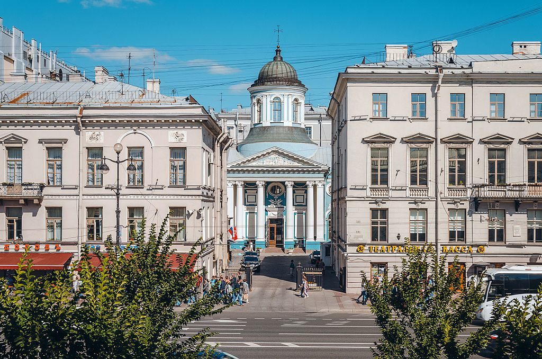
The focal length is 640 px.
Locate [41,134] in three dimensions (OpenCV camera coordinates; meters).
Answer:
(-14.54, -2.84, 40.69)

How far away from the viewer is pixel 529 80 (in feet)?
131

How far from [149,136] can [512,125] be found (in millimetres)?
22714

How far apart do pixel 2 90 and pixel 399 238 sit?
98.6 ft

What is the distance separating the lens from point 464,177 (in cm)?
4038

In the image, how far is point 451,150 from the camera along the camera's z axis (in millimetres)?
40438

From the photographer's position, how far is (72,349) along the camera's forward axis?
12039mm

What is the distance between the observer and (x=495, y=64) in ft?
132

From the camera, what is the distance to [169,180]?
40531mm

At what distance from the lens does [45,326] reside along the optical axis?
11734 millimetres

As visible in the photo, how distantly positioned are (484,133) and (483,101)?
1990mm

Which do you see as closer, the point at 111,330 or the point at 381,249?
the point at 111,330

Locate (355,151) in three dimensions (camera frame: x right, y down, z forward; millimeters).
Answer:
(5364, -1755, 40531)

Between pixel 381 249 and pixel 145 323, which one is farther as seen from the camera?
pixel 381 249

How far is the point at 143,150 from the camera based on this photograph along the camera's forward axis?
40625 mm

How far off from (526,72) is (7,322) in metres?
36.2

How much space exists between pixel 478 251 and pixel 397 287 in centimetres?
2774

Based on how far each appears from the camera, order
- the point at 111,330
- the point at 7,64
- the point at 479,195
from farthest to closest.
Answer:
1. the point at 7,64
2. the point at 479,195
3. the point at 111,330

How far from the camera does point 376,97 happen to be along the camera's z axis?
40719 mm

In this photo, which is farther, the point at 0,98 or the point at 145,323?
the point at 0,98

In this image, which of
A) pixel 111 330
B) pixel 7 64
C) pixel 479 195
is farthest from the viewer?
pixel 7 64

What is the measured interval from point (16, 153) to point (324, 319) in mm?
22296

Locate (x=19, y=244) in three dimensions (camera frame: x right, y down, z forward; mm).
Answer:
(-15847, 4091, 40500)
